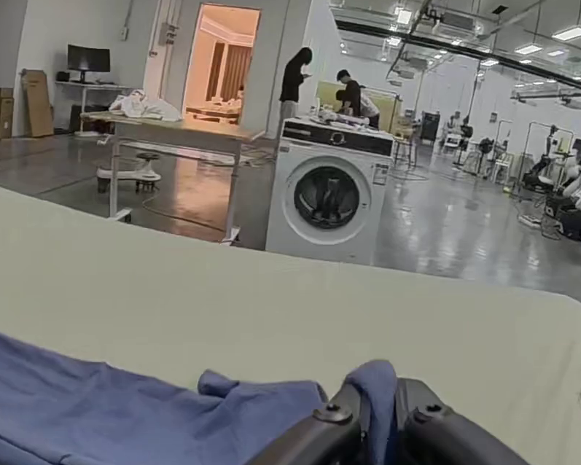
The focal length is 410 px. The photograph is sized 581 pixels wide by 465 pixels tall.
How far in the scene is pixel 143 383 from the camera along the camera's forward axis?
0.522 metres

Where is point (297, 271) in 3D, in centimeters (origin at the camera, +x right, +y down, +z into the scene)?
(1.4, 9.1, 97.8)

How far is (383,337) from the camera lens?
73.5cm

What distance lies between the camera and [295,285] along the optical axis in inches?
35.72

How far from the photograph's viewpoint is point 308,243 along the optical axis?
2.270m

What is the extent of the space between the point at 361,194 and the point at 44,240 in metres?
1.587

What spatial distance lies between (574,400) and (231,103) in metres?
7.476

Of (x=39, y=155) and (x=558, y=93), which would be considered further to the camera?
(x=558, y=93)

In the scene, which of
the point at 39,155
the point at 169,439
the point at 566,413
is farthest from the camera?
the point at 39,155

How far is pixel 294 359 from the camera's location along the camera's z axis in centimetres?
64.5

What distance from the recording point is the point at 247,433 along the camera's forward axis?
0.430 metres

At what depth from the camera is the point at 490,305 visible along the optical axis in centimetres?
89.9

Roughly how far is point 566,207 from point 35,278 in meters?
5.218

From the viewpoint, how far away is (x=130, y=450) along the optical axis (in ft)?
1.347

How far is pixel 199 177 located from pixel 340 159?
270.1 centimetres

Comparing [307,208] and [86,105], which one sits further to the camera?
[86,105]

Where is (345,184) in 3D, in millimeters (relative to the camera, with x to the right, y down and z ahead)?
(293, -258, 2221)

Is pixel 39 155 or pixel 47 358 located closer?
pixel 47 358

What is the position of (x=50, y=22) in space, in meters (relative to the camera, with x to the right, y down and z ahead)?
(-3.577, -2.786, 4.872)

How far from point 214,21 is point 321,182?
6182mm

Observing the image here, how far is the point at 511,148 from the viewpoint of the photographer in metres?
7.347

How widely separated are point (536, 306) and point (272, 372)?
71.2cm

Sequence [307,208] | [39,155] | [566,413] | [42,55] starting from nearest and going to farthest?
1. [566,413]
2. [307,208]
3. [39,155]
4. [42,55]
